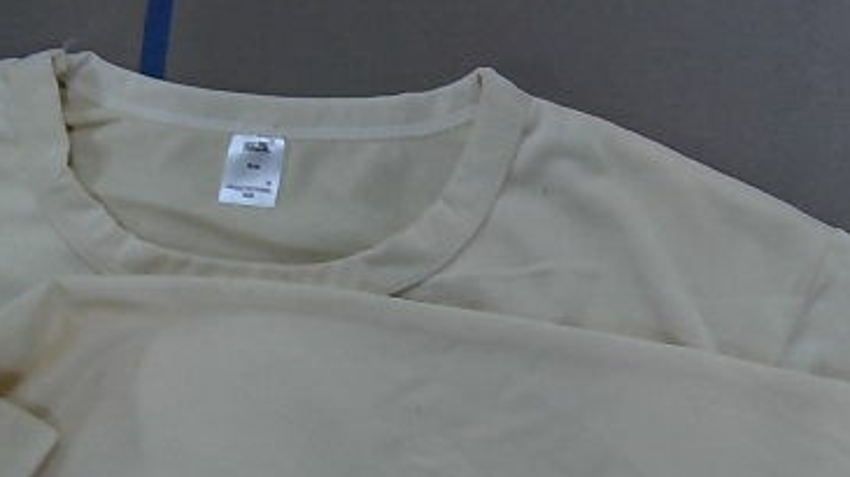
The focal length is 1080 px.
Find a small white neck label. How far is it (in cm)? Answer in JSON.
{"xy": [252, 157], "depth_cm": 38.7}
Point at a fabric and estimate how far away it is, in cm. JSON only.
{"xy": [527, 436], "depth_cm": 35.1}
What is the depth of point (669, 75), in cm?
37.6
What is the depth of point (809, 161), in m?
0.36
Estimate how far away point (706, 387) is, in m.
0.34
